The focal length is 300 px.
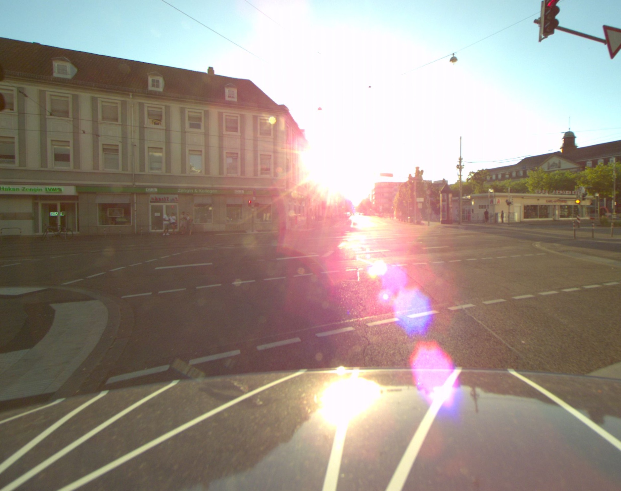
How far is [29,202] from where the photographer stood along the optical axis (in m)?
24.6

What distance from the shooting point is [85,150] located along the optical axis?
2497 cm

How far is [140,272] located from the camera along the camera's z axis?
32.3ft

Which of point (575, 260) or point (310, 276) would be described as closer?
point (310, 276)

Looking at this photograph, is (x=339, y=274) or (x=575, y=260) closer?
(x=339, y=274)

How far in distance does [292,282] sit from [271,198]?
22.0 metres

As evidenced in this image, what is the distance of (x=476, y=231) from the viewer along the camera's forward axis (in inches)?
857

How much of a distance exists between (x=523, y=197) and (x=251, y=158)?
120ft

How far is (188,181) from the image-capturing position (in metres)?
27.0

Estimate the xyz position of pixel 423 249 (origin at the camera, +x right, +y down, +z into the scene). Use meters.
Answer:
(5.07, 0.17, 12.75)

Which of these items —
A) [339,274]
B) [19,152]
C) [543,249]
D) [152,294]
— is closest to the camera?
[152,294]

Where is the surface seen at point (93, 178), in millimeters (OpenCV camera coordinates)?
(-16075, -5222, 25351)

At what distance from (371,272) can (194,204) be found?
22312 mm

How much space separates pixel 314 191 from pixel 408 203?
21798mm

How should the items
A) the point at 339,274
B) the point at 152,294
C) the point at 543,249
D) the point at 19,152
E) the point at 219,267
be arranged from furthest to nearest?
the point at 19,152 → the point at 543,249 → the point at 219,267 → the point at 339,274 → the point at 152,294

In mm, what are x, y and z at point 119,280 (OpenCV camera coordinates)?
(-4886, 865, 8966)

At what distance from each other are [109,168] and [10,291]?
20.4m

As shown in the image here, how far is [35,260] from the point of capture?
1306 cm

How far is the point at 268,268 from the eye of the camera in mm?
9533

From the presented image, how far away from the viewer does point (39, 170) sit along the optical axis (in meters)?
24.5

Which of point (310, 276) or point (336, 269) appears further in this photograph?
point (336, 269)

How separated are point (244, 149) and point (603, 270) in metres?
26.4

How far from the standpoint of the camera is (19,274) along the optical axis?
10487 millimetres
